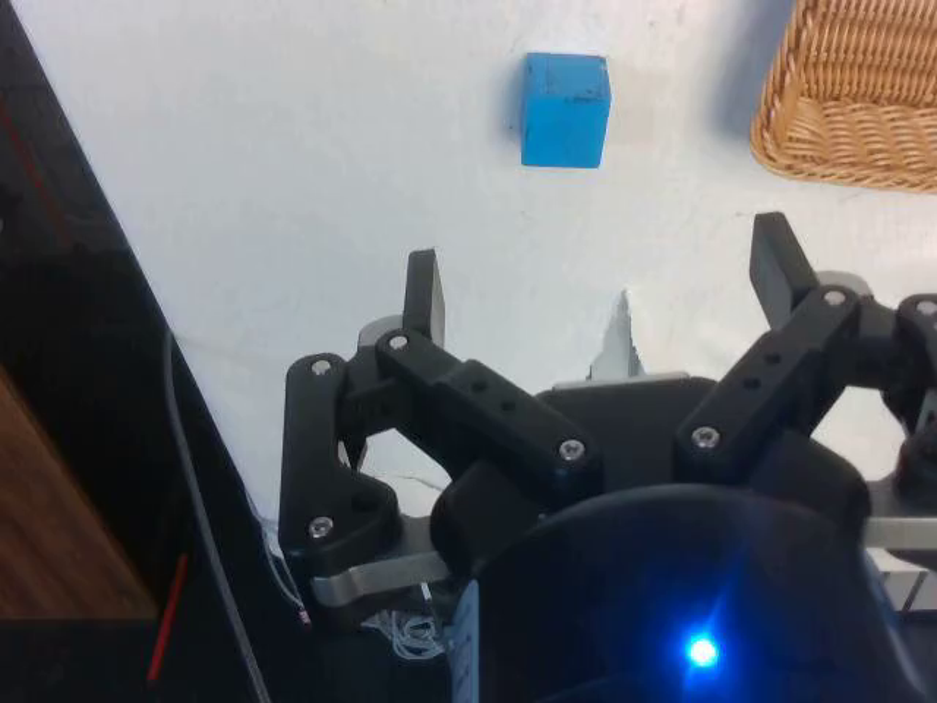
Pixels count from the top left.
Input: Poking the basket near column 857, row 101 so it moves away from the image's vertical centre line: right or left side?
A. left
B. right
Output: A
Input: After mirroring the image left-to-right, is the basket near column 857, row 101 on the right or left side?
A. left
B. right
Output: A
